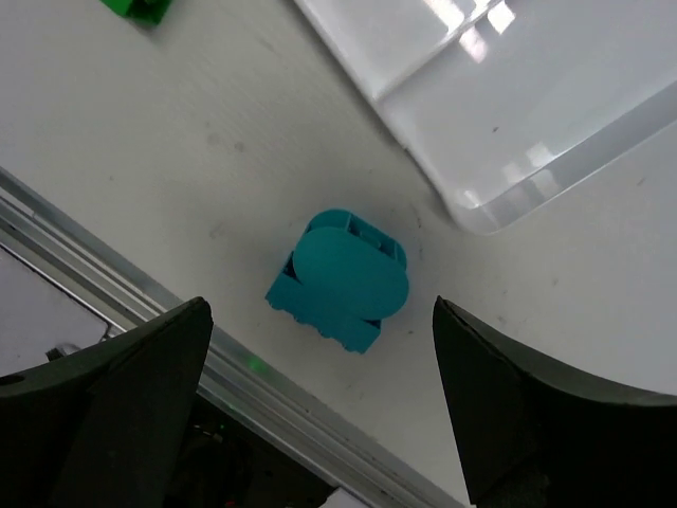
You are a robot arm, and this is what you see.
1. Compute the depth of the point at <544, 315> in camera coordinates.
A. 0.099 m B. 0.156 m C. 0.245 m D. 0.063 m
C
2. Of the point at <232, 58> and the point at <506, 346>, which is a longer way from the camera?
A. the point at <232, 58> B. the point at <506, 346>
A
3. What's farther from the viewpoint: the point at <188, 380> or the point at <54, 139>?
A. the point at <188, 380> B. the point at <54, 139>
B
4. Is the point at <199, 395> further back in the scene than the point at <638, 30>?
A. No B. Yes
B
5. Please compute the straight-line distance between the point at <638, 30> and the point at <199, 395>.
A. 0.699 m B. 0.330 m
B
